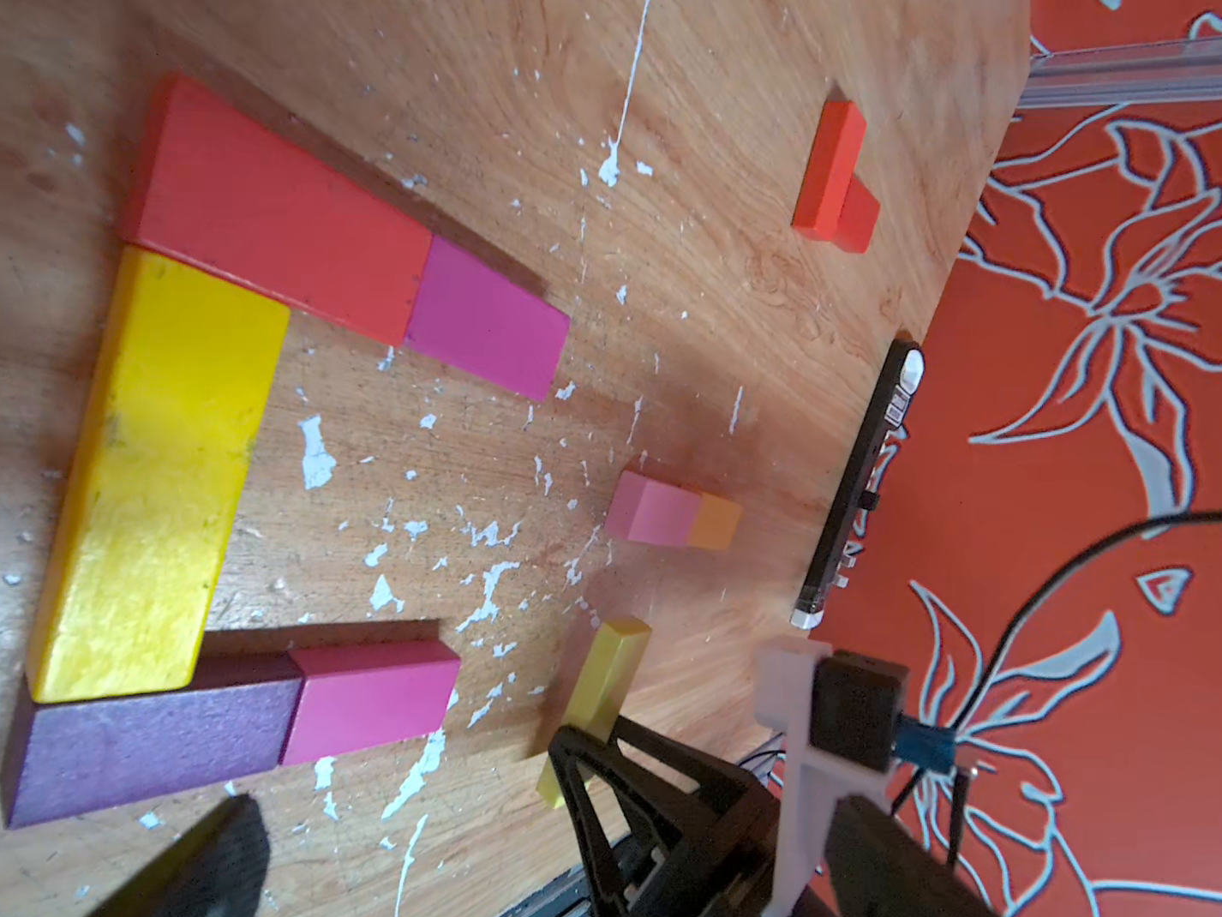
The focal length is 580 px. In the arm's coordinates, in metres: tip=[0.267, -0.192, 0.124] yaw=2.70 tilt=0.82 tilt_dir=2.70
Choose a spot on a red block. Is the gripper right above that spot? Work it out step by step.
Red block: pixel (283, 224)
Where the gripper would land: (266, 568)
Error right in the image: about 0.015 m
Error up in the image: about 0.081 m
Image right, in the arm's axes = (cos(yaw), sin(yaw)) = (cos(2.70), sin(2.70)) = (-0.904, 0.427)
Image up, in the arm's axes = (-sin(yaw), cos(yaw)) = (-0.427, -0.904)
Move = error right * image right + error up * image up = 0.015 * (-0.904, 0.427) + 0.081 * (-0.427, -0.904) = (-0.048, -0.067) m
New position = tip + move = (0.267, -0.192) + (-0.048, -0.067) = (0.219, -0.259) m
Distance to move = sqrt((-0.048)^2 + (-0.067)^2) = 0.082 m
Lined up (within 0.02 m)? 0.082 >= 0.02, so no
